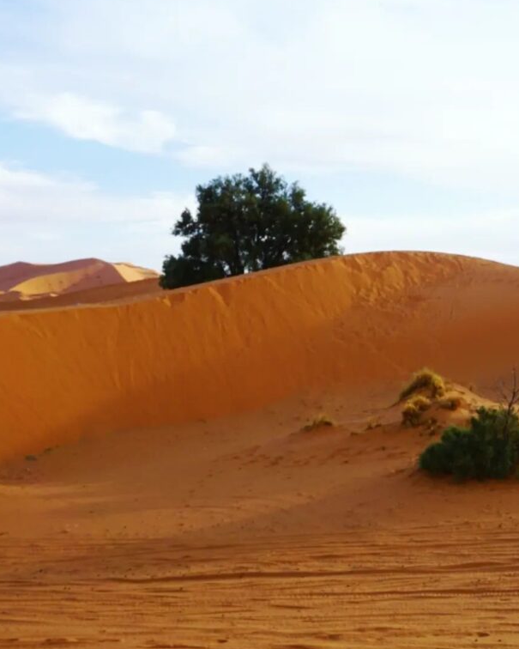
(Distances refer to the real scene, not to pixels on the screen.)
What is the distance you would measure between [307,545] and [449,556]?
143 cm

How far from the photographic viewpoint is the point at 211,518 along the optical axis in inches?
409

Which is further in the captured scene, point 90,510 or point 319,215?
point 319,215

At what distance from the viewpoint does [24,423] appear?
1672 centimetres

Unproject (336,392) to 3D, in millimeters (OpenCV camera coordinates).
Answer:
(1518, 1341, 18885)

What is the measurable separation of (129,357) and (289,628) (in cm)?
1335

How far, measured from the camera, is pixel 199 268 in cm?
3084

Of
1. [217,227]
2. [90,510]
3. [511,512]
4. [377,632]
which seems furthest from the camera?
[217,227]

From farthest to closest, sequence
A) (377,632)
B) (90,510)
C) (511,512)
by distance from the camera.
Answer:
(90,510) → (511,512) → (377,632)

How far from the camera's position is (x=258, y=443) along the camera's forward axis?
15177 mm

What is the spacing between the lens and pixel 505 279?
23952 millimetres

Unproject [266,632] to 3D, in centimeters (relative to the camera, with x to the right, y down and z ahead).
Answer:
(4, 191, 599)

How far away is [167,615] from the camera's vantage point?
6.65 metres

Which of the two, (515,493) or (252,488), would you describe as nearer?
(515,493)

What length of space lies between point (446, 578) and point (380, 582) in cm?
49

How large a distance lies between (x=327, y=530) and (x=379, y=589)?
2.38m

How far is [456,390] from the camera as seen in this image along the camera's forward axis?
1501 cm

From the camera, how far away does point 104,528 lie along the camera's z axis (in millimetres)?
10274

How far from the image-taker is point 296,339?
20396 mm

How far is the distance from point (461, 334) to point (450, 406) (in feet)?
25.2

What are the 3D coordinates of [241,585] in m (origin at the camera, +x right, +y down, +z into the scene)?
(-0.14, 2.00, 7.40)

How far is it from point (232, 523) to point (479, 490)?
266cm
